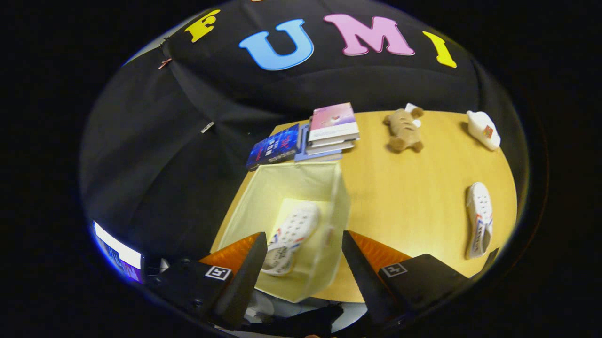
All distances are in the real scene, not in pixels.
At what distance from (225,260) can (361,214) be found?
356mm

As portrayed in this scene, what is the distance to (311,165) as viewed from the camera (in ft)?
1.02

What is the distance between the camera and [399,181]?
38.1 centimetres

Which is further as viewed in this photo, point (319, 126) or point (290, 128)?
point (290, 128)

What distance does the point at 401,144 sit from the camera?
406 mm

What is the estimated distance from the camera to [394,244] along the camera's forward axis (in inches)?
11.03

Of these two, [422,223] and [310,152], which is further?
[310,152]

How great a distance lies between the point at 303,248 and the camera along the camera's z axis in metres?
0.36

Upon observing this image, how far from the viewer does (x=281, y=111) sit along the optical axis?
0.81 metres

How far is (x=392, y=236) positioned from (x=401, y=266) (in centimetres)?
29.4

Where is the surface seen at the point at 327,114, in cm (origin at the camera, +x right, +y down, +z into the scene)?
(8.7, -27.3, 56.3)

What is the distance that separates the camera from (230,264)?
8.2 cm

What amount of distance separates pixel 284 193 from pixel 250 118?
27.97 inches

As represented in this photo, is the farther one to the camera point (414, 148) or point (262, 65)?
point (262, 65)

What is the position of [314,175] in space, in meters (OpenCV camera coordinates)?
(0.021, 0.002, 0.339)

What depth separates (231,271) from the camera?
6.8 cm

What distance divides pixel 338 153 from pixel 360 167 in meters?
0.09
